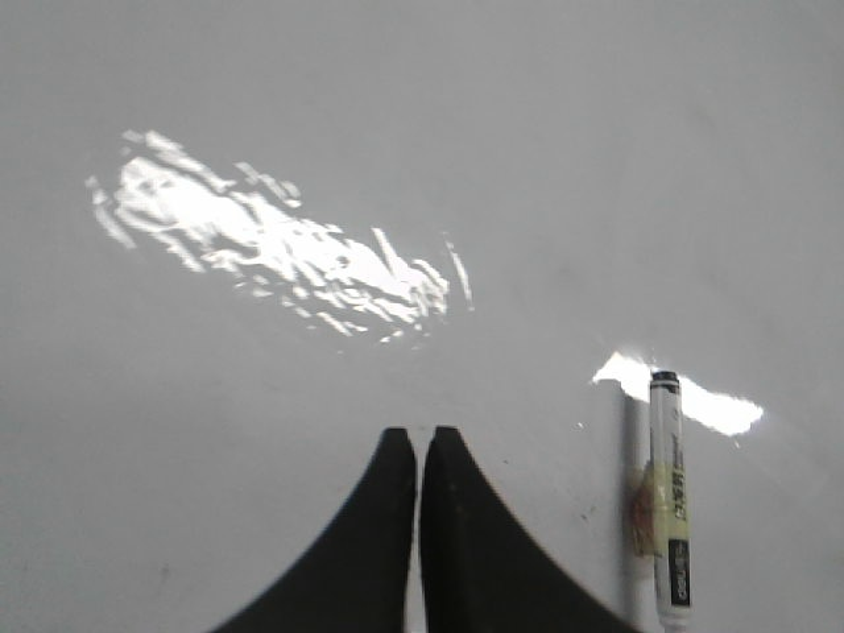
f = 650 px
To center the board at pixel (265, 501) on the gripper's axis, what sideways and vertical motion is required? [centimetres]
You'd move 5.2 centimetres to the left and 7.5 centimetres down.

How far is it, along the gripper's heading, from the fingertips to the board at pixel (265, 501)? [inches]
About 3.5 inches, forward only.

